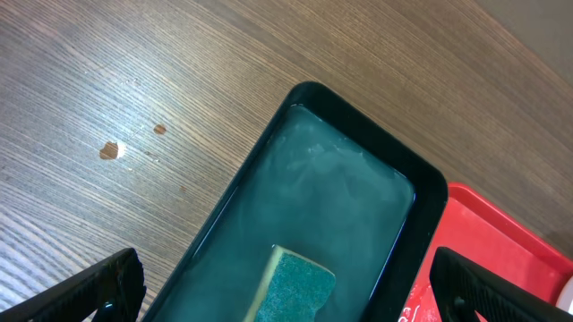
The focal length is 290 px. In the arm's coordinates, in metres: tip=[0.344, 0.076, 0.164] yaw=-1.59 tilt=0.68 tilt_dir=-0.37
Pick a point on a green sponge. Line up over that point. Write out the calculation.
Green sponge: pixel (297, 282)
Spot straight below the gripper: (234, 231)
Gap right in the picture ≈ 0.051 m
Gap up in the picture ≈ -0.040 m
Picture right, in the arm's axes = (cos(yaw), sin(yaw)) = (cos(-1.59), sin(-1.59)) = (-0.019, -1.000)
Picture up, in the arm's axes = (-sin(yaw), cos(yaw)) = (1.000, -0.019)
Move = gap right × picture right + gap up × picture up = 0.051 × (-0.019, -1.000) + (-0.040) × (1.000, -0.019) = (-0.041, -0.050) m
Goal = tip + move = (0.344, 0.076) + (-0.041, -0.050) = (0.303, 0.026) m
Length of the move = √((-0.041)² + (-0.050)²) = 0.065 m
Lined up already (within 0.02 m)? 0.065 ≥ 0.02, so no
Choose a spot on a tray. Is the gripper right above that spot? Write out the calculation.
Tray: pixel (478, 231)
Spot straight below the gripper: (234, 231)
Gap right in the picture ≈ 0.277 m
Gap up in the picture ≈ -0.003 m
Picture right, in the arm's axes = (cos(yaw), sin(yaw)) = (cos(-1.59), sin(-1.59)) = (-0.019, -1.000)
Picture up, in the arm's axes = (-sin(yaw), cos(yaw)) = (1.000, -0.019)
Move = gap right × picture right + gap up × picture up = 0.277 × (-0.019, -1.000) + (-0.003) × (1.000, -0.019) = (-0.008, -0.277) m
Goal = tip + move = (0.344, 0.076) + (-0.008, -0.277) = (0.336, -0.201) m
Length of the move = √((-0.008)² + (-0.277)²) = 0.277 m
Lined up (within 0.02 m)? 0.277 ≥ 0.02, so no
